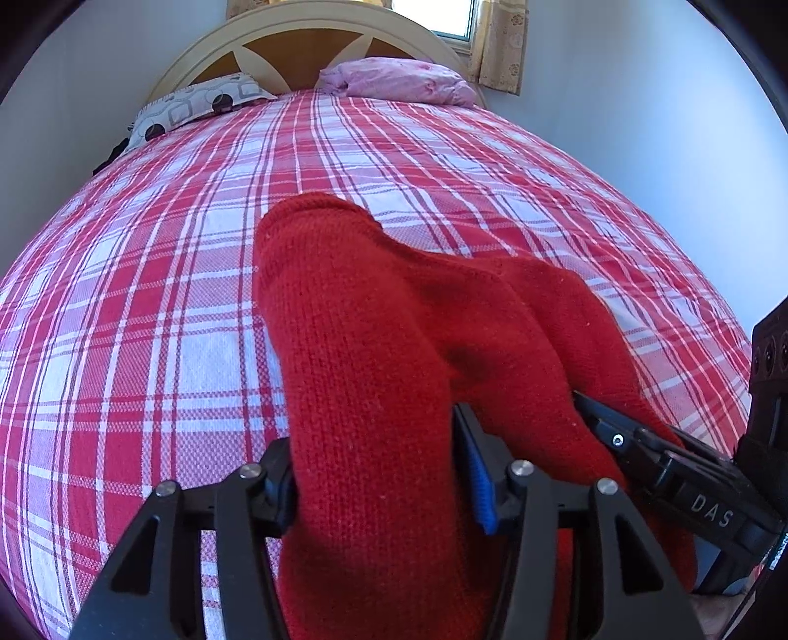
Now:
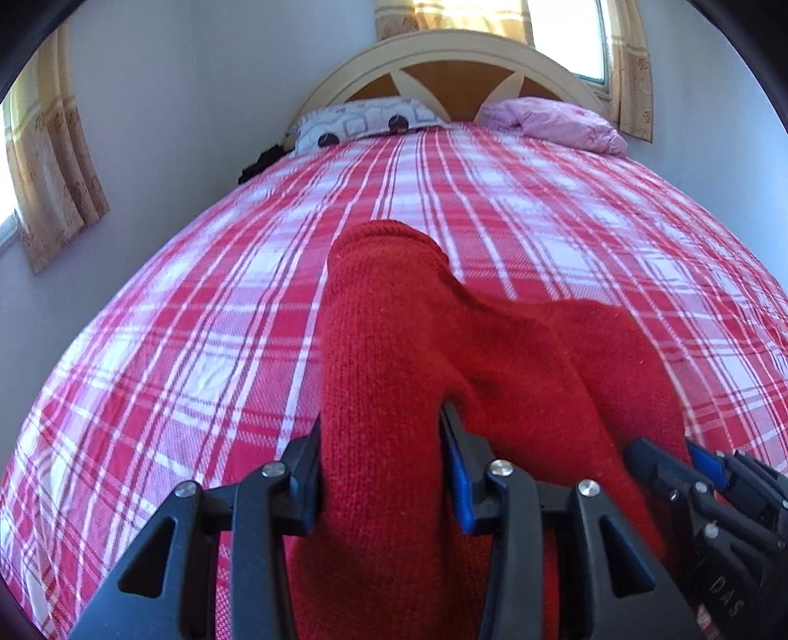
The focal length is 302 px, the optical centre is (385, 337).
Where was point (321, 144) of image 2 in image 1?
[148, 137]
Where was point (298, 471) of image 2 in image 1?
on the gripper
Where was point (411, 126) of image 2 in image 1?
[236, 103]
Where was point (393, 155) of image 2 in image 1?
[190, 140]
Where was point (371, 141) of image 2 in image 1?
[190, 126]
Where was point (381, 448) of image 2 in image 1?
moved
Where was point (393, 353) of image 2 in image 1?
moved
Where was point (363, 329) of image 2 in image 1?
moved
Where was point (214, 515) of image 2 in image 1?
on the gripper
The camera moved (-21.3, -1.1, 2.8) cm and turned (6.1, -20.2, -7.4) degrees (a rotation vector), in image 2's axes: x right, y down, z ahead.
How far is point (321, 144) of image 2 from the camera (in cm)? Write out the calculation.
Same point in image 1: (148, 137)
Lens distortion: too large to triangulate
Depth by eye ≈ 81.7 cm
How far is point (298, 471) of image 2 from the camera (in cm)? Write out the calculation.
Same point in image 1: it moves with the camera, so can't triangulate
Depth by eye ≈ 7.9 cm
